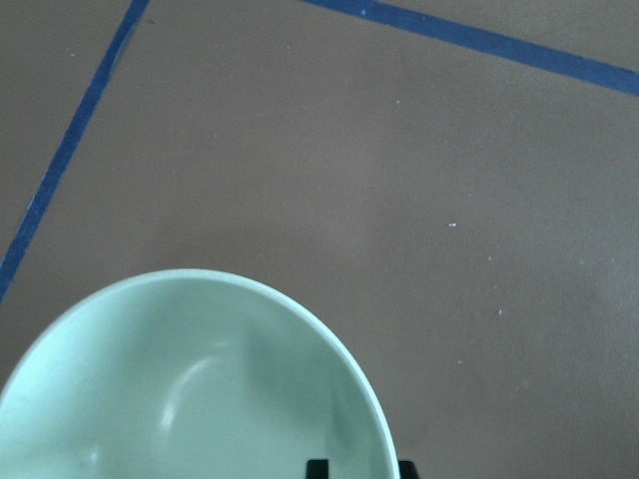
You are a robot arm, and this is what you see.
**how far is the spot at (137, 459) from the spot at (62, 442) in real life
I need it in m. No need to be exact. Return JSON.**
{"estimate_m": 0.03}

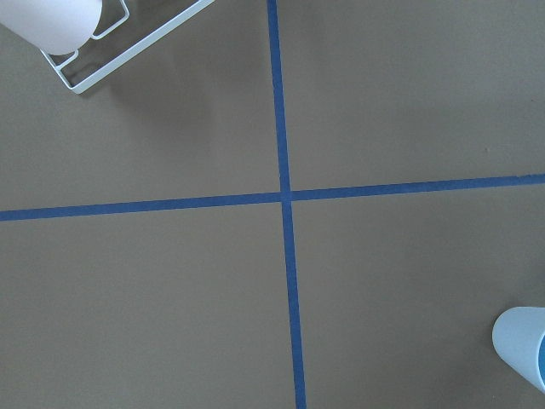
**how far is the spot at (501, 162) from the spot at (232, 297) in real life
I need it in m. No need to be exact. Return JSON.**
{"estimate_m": 0.30}

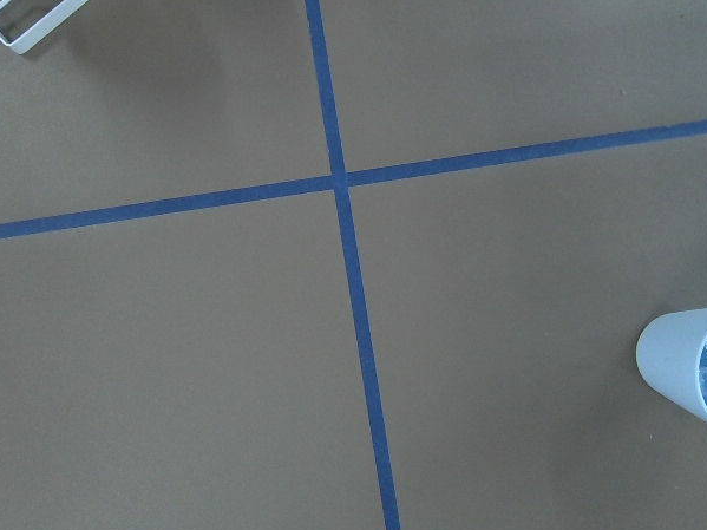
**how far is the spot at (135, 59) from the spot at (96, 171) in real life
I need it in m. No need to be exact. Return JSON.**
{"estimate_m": 0.08}

